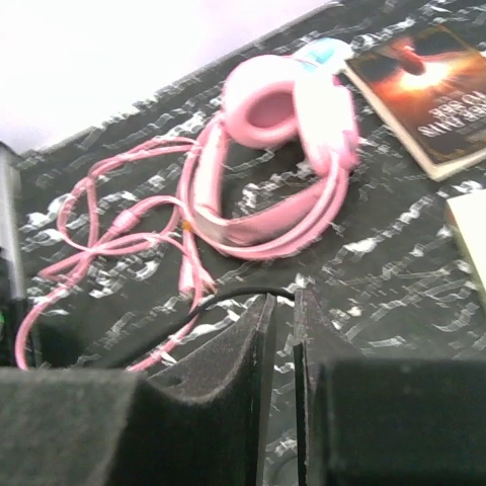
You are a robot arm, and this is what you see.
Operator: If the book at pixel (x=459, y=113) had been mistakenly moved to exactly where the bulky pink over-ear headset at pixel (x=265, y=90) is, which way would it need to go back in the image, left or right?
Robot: right
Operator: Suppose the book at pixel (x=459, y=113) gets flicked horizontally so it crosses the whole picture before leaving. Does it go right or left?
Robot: left
